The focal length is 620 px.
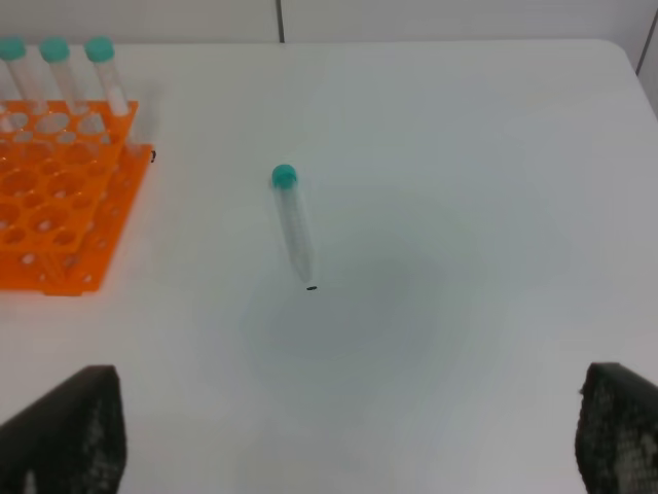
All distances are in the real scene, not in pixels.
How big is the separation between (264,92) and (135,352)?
1.025ft

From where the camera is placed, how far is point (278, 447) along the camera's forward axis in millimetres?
391

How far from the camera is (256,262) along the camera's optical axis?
0.488m

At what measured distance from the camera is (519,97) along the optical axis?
620 millimetres

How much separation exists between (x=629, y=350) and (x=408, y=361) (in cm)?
15.0

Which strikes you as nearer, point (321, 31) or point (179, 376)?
point (179, 376)

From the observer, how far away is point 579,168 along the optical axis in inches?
21.64

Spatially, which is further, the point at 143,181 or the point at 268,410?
the point at 143,181

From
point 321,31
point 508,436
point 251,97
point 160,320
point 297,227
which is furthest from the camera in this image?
point 321,31

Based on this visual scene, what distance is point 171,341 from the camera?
1.454 ft

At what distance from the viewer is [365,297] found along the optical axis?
464 millimetres

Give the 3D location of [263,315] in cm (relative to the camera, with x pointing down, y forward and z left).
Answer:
(4.9, 45.6, 4.9)

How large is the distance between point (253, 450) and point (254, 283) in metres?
0.130

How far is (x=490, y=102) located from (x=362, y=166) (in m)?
0.156

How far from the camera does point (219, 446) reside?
39.2 cm

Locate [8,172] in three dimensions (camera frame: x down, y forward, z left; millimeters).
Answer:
(-57, 474, 241)

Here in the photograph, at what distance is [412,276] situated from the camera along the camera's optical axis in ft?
1.560

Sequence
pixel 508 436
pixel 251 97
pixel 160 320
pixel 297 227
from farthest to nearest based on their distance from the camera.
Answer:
1. pixel 251 97
2. pixel 297 227
3. pixel 160 320
4. pixel 508 436

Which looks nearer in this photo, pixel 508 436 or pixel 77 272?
pixel 508 436

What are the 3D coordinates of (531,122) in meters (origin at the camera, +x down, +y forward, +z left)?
(-0.118, 0.593, -0.188)

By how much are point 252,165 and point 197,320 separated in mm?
169

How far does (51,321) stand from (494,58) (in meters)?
0.499

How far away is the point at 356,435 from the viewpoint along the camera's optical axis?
0.394 m
